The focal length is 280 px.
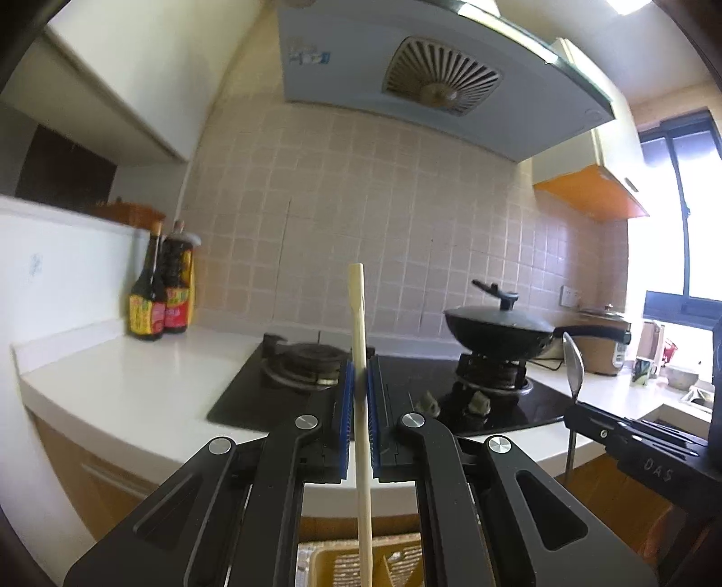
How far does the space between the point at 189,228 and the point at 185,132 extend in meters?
0.304

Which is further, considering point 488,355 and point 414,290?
point 414,290

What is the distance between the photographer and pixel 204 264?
2.428 ft

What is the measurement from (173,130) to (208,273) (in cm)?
44.7

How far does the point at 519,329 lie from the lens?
48.3 cm

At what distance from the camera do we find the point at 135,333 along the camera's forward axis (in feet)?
1.672

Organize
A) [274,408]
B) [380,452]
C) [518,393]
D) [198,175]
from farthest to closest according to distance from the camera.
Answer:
[198,175], [518,393], [274,408], [380,452]

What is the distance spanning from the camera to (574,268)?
0.976m

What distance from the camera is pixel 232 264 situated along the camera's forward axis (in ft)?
2.482

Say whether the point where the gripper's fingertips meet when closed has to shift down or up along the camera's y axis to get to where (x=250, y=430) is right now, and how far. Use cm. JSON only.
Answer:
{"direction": "down", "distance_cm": 12.5}

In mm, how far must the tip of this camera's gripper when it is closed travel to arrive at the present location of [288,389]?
348

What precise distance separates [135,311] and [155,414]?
350 millimetres

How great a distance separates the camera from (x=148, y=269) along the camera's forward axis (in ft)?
1.631

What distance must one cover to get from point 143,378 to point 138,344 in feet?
0.598

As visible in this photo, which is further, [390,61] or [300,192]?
[300,192]

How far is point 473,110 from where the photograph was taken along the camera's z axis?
69.0 cm

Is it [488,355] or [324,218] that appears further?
[324,218]

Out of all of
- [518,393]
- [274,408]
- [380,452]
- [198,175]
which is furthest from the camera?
[198,175]

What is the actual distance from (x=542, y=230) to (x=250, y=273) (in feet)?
3.578

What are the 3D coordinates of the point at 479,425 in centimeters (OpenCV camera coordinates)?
(18.6, 19.8, 37.7)

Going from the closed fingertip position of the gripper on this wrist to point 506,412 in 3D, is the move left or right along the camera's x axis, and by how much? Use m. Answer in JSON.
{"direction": "right", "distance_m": 0.265}

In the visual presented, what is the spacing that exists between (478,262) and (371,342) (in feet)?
1.489

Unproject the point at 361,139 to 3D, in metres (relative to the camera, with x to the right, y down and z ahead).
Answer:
(0.001, -0.512, 0.785)

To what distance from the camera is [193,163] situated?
0.698 metres

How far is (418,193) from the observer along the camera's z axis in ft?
2.727

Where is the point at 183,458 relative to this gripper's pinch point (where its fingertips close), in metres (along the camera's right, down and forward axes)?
(-0.178, 0.125, 0.073)

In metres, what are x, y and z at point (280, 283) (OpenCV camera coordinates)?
(-0.235, -0.045, 0.786)
